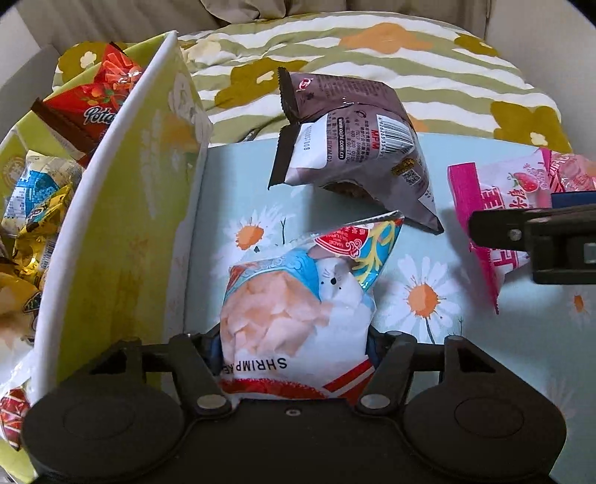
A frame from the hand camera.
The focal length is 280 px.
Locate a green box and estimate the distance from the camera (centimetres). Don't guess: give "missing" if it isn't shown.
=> (x=123, y=223), 11 centimeters
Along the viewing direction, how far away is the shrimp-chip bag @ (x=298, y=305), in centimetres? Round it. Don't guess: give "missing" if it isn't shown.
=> 10
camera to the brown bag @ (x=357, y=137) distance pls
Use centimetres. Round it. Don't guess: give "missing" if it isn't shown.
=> 13
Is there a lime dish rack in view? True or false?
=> False.
